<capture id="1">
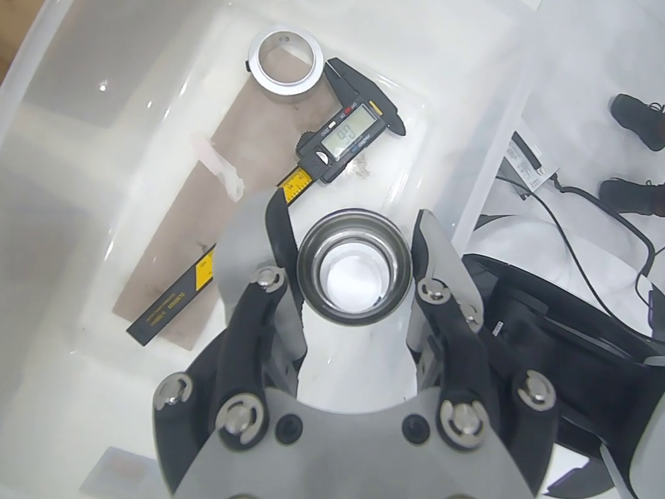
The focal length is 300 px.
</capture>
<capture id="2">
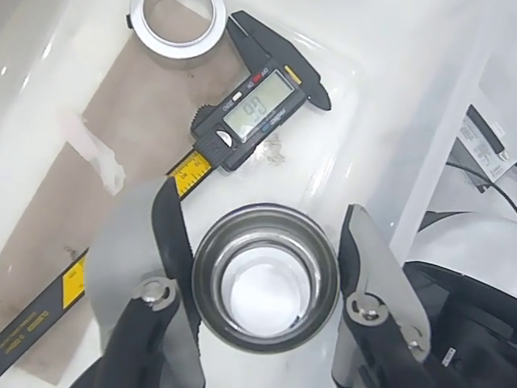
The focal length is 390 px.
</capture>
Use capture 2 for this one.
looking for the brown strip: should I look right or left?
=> left
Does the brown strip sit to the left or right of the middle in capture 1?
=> left
